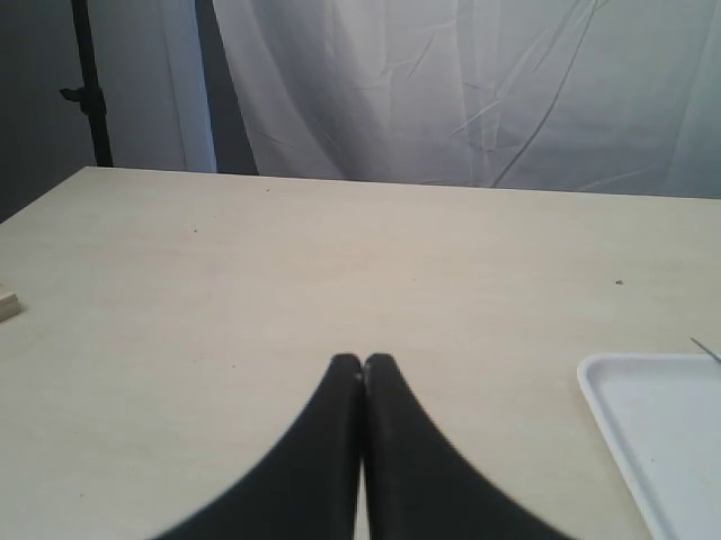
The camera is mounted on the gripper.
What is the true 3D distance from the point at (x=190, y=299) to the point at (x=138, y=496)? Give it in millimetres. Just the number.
186

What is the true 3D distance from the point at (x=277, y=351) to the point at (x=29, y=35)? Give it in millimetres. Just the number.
758

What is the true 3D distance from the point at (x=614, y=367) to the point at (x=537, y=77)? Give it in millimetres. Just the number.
468

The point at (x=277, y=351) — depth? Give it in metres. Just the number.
0.410

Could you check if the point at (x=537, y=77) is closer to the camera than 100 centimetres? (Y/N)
Y.

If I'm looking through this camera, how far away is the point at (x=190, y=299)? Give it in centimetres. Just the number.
46.7

